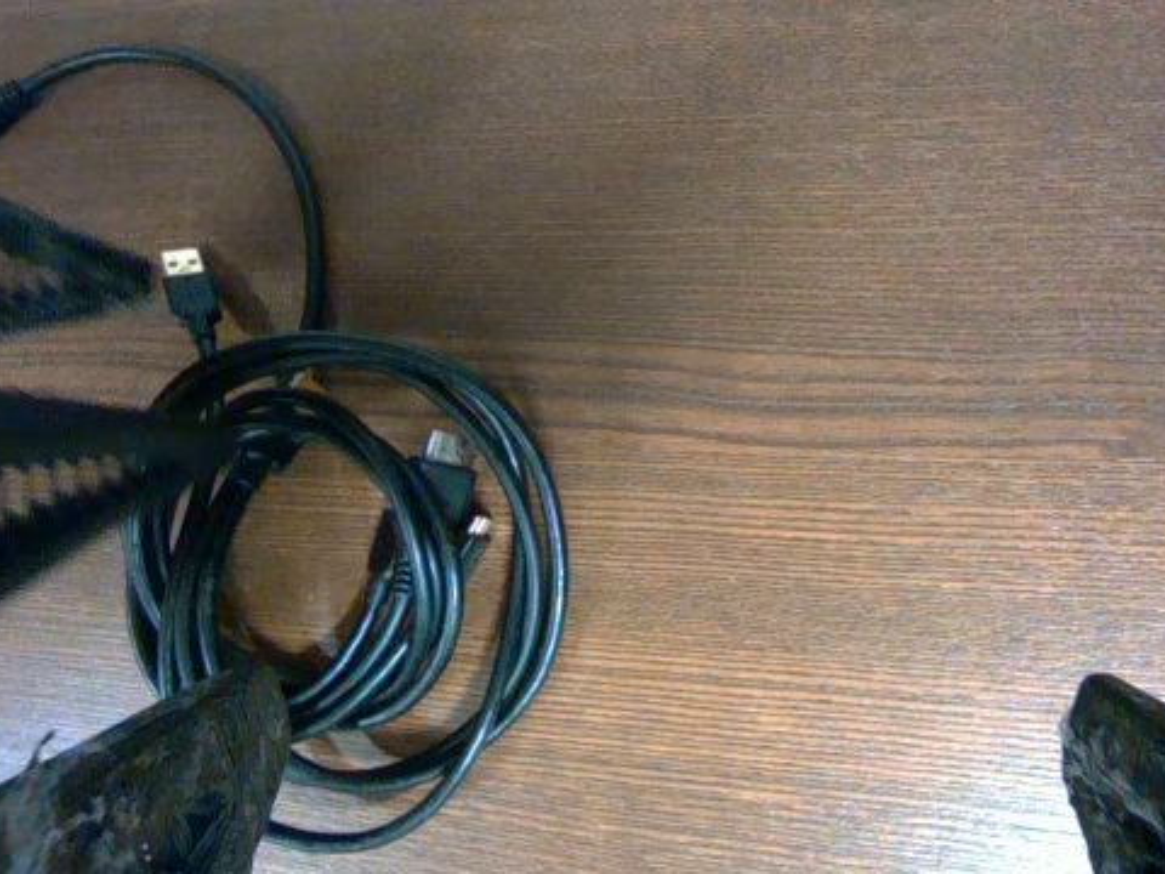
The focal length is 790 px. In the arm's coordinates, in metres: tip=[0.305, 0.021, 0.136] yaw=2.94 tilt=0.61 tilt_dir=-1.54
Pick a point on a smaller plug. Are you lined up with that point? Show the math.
Smaller plug: at (185, 277)
Going straight down, the gripper lands at: (749, 626)
Error right in the image ≈ -0.193 m
Error up in the image ≈ 0.115 m
Image right, in the arm's axes = (cos(yaw), sin(yaw)) = (cos(2.94), sin(2.94)) = (-0.980, 0.200)
Image up, in the arm's axes = (-sin(yaw), cos(yaw)) = (-0.200, -0.980)
Move = error right · image right + error up · image up = -0.193 · (-0.980, 0.200) + 0.115 · (-0.200, -0.980) = (0.166, -0.151) m
New position = tip + move = (0.305, 0.021) + (0.166, -0.151) = (0.471, -0.130) m
Length of the move = √(0.166² + (-0.151)²) = 0.224 m
Lined up (within 0.02 m)? 0.224 ≥ 0.02, so no
